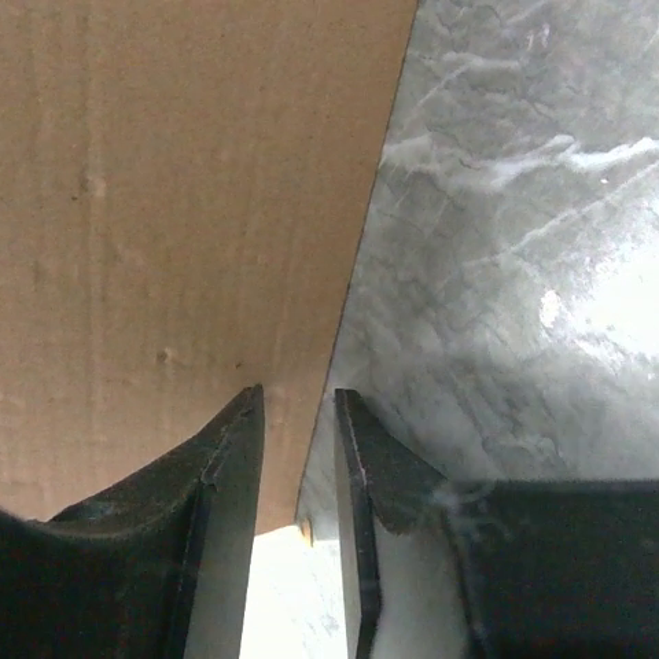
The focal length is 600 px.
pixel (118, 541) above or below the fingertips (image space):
below
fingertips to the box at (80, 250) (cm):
6.5
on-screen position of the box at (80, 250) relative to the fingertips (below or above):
above
